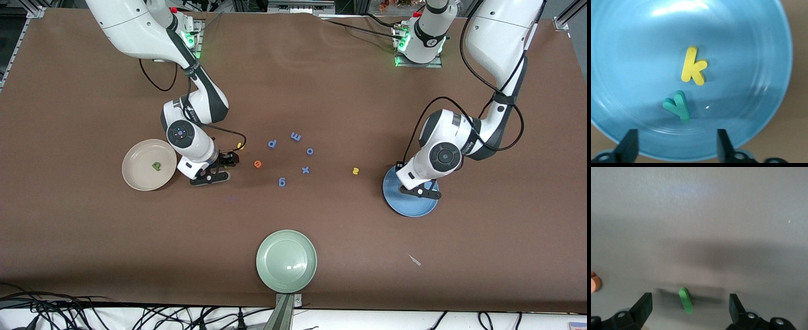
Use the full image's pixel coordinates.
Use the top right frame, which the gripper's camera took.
Input: What two moves in the plane perpendicular to the gripper's axis would put the TCP in line with the blue plate @ x=593, y=37 (cm)? A rough figure will do.
Output: 8 left, 9 up
Input: What forward distance along the tool axis separates the fingertips from the blue plate @ x=593, y=37 (cm)? A rough figure will do. Number only.
Output: 1
